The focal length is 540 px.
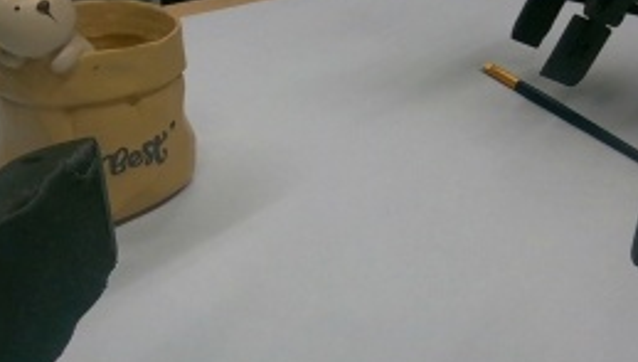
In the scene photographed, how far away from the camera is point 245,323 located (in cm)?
19.2

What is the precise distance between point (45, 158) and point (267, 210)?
16.9 cm

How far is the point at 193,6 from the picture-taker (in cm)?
55.9

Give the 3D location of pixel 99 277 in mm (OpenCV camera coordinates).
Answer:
(-35, 15, 86)

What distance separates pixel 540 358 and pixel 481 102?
0.214 metres

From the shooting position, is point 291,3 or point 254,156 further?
point 291,3

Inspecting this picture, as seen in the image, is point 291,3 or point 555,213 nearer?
point 555,213

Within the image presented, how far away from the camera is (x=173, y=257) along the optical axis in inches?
8.64

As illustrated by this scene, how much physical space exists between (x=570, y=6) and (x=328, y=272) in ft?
1.576

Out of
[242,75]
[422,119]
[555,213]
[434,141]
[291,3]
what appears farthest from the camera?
[291,3]

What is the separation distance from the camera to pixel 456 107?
35.1cm

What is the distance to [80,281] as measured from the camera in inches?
3.21

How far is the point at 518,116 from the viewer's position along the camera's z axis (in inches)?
13.52

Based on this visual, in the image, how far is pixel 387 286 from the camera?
0.210m

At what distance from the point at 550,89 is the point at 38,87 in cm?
33.4

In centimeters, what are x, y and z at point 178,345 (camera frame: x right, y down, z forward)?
(-4.7, 5.6, 18.3)

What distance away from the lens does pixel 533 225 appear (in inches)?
9.71

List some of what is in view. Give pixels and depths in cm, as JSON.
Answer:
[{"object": "tan bear pot", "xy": [84, 94], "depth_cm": 19.8}]
